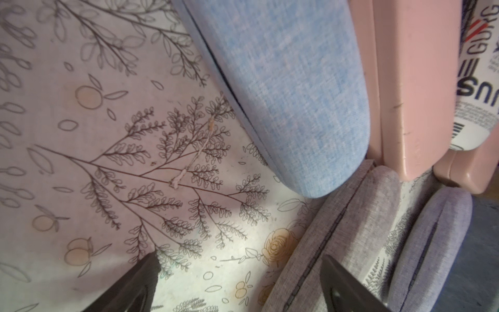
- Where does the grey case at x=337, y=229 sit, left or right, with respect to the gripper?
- Right
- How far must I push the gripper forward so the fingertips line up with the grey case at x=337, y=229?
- About 2.0 cm
